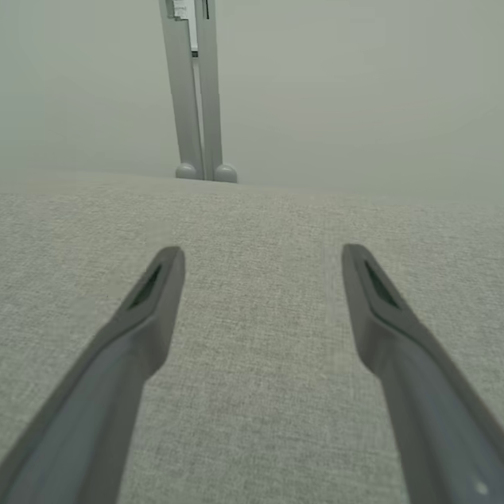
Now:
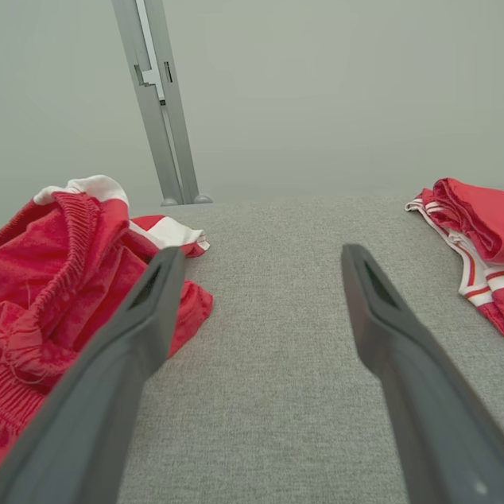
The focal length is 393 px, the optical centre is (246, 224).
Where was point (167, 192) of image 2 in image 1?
[185, 155]
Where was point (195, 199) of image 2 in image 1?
[217, 169]
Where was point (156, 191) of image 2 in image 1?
[172, 153]
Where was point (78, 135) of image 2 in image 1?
[89, 72]
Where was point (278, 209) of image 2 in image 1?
[321, 211]
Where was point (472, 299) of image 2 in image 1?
out of view
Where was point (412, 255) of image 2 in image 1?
out of view
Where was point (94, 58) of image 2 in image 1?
out of view
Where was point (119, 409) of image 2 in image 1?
on the gripper
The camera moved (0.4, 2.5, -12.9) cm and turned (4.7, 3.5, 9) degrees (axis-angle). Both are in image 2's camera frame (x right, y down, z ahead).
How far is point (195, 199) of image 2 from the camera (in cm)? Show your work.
Same point in image 1: (217, 169)
Lens distortion: small
With the camera's turn undone = (217, 169) rotated by (-4.7, -3.5, -9) degrees = (187, 208)
Disparity in y = 208 - 199 = 9 px, too small to triangulate
Depth ≈ 81.8 cm
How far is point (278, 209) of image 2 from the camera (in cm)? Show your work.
Same point in image 1: (321, 211)
Lens distortion: small
With the camera's turn undone = (321, 211) rotated by (-4.7, -3.5, -9) degrees = (296, 234)
Disparity in y = 234 - 209 = 25 px
Pixels from centre = 234 - 224 = 10 px
Depth = (focal length * move down - pixels from centre * move ahead) / disparity = (393 * 2.5 - 10 * (-12.9)) / 25 = (982.5 - (-129)) / 25 = 1111.5 / 25 = 44.5 cm
